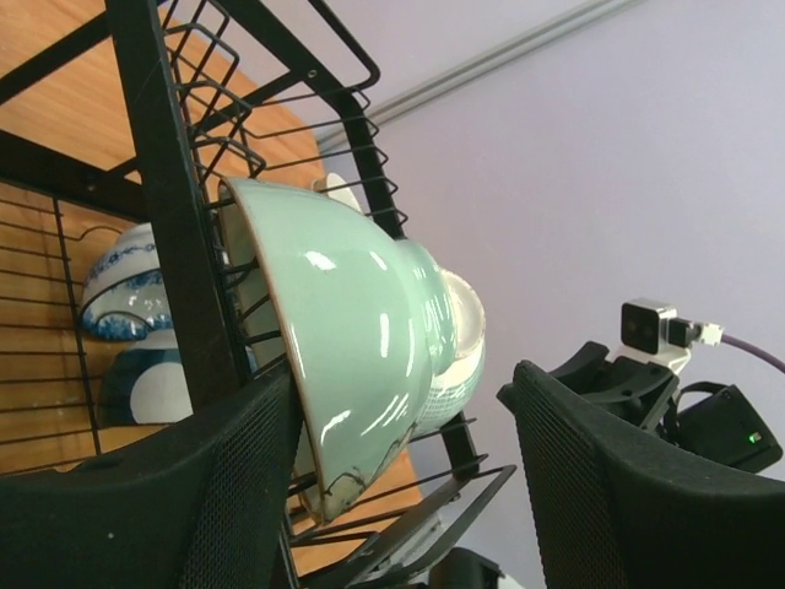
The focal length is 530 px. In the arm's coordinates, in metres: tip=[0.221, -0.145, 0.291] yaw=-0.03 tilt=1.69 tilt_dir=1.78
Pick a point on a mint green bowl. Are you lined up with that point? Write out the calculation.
Mint green bowl: pixel (351, 282)
Where the gripper would land if lowered straight down: (392, 371)
Error right in the picture ≈ -0.025 m
Error up in the picture ≈ 0.011 m
Picture right, in the arm's axes = (cos(yaw), sin(yaw)) = (cos(-0.03), sin(-0.03)) = (1.000, -0.030)
Picture up, in the arm's axes = (-sin(yaw), cos(yaw)) = (0.030, 1.000)
Move = error right * picture right + error up * picture up = -0.025 * (1.000, -0.030) + 0.011 * (0.030, 1.000) = (-0.025, 0.012) m
Target = tip + move = (0.221, -0.145) + (-0.025, 0.012) = (0.196, -0.133) m
Length of the move = sqrt((-0.025)^2 + 0.012^2) = 0.028 m
Lined up (within 0.02 m)? 0.028 >= 0.02, so no
